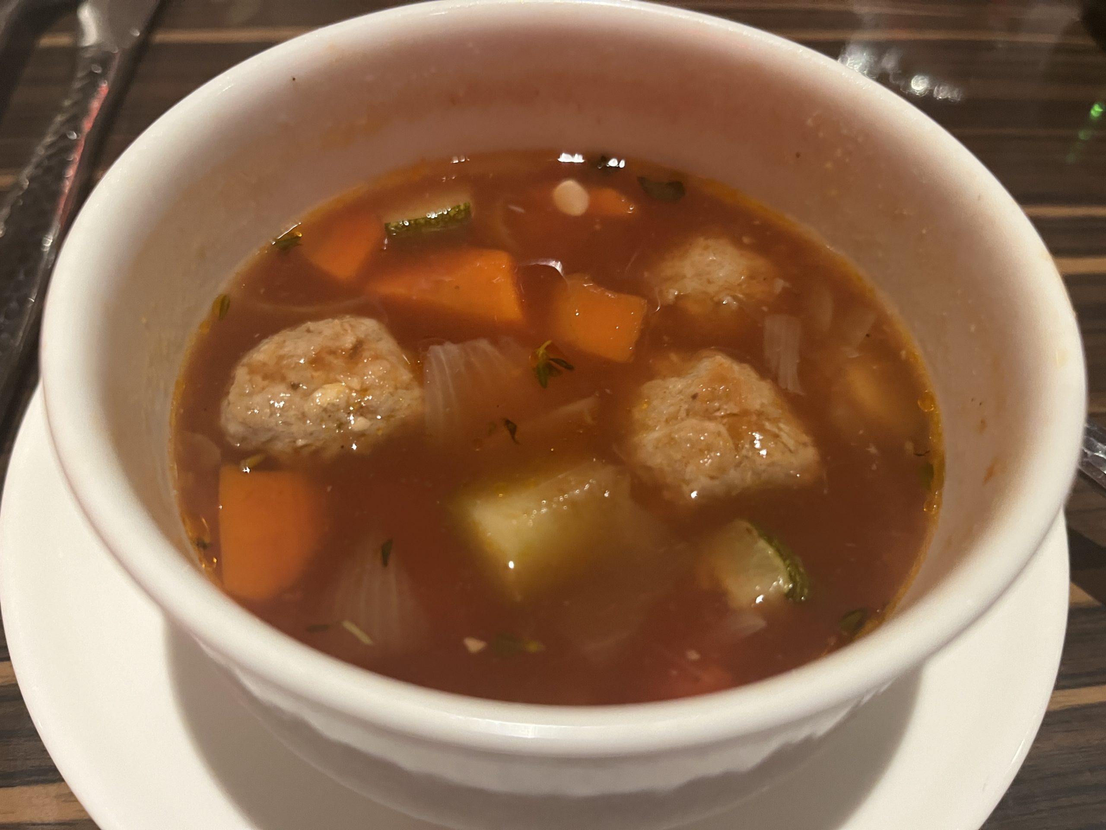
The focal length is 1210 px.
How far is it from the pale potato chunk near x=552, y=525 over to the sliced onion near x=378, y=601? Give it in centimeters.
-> 2.5 cm
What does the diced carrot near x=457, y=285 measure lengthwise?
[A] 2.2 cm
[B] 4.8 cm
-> A
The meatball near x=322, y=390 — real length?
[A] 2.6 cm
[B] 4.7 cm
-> A
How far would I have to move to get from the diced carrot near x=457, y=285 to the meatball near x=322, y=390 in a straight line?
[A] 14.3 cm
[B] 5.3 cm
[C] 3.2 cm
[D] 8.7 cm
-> C
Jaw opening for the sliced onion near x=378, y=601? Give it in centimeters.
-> 1.4 cm
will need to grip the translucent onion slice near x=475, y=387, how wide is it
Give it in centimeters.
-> 1.7 cm
